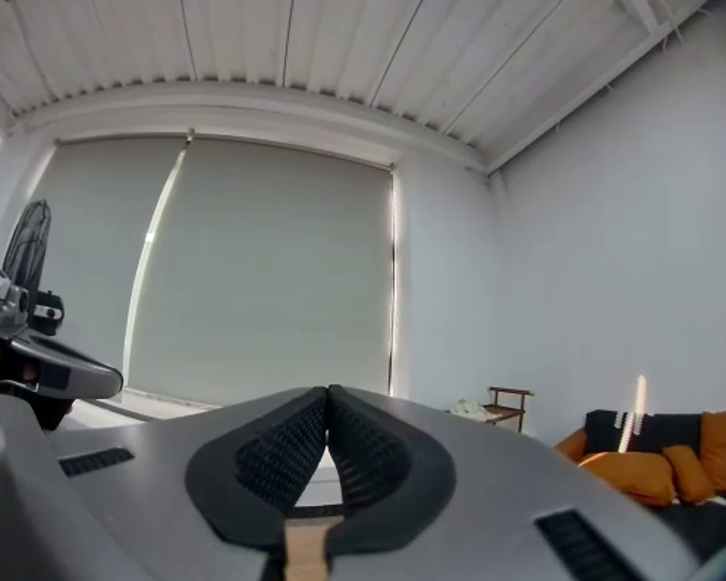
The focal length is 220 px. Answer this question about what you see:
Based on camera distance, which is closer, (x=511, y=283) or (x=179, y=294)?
(x=179, y=294)

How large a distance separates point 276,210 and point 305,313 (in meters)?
0.842

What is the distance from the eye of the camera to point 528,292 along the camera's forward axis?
1945mm

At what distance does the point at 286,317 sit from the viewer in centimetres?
149.9

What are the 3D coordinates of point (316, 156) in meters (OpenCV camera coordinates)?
(-0.400, -1.236, 1.797)

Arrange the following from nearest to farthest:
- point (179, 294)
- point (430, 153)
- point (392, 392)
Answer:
point (179, 294) → point (392, 392) → point (430, 153)

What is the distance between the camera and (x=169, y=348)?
1.157 m

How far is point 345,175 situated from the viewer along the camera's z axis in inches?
73.69

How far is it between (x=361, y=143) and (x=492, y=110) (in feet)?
4.499

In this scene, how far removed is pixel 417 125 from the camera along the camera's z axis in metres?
1.925

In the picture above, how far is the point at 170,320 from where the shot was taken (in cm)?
118.7

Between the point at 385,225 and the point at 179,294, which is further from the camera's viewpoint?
the point at 385,225

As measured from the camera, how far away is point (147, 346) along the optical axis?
1.093m

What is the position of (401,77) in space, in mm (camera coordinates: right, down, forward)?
(403, -1795, 1440)

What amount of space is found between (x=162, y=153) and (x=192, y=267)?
1.218 m

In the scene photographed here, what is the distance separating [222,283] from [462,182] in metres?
2.449

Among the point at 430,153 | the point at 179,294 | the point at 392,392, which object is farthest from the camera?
the point at 430,153

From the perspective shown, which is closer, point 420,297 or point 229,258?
point 229,258

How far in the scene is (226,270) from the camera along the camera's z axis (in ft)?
4.535

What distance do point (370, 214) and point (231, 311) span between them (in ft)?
4.537

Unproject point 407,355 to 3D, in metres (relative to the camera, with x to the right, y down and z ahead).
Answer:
(0.323, 0.472, 1.600)

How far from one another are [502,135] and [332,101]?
6.054 feet

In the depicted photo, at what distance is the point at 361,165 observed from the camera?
1.962 meters
